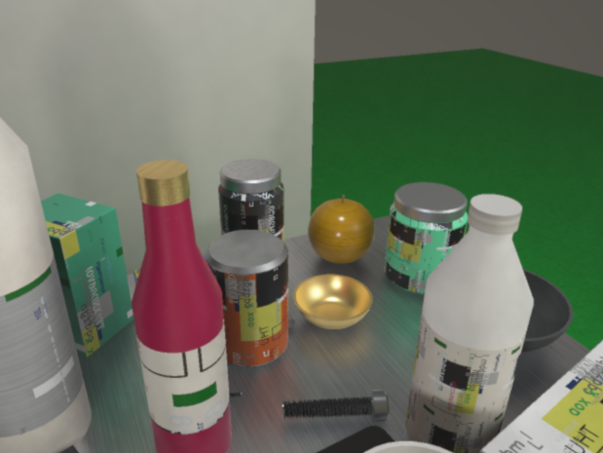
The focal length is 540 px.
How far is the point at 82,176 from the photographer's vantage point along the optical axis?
2.818ft

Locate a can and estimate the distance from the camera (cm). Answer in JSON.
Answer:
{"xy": [251, 294], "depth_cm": 45.9}

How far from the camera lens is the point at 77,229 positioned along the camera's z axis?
46.4 centimetres

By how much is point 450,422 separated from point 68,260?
0.333 metres

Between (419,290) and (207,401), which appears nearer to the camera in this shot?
(207,401)

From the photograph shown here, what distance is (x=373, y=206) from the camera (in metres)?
2.526

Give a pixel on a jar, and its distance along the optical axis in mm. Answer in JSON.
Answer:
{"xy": [422, 232], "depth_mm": 567}

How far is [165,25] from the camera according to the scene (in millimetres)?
816

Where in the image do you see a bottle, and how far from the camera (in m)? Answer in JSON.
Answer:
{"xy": [471, 334], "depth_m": 0.336}

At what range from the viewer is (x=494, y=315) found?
329 mm

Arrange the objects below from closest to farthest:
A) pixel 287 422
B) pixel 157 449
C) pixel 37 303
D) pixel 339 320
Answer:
1. pixel 37 303
2. pixel 157 449
3. pixel 287 422
4. pixel 339 320

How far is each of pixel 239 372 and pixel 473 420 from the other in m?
0.216

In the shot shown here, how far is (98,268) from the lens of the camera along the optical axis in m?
0.498

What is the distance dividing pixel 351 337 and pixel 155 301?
0.842 ft

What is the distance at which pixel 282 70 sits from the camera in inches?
36.65

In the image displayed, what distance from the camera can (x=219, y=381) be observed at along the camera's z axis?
383 mm

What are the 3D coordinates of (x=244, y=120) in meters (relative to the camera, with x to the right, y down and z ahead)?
(-0.100, -0.185, 0.940)

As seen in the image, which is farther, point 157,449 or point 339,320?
point 339,320

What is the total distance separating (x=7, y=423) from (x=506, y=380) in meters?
0.343

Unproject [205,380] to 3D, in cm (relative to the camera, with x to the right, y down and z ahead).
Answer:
(-6.6, 10.6, 36.9)
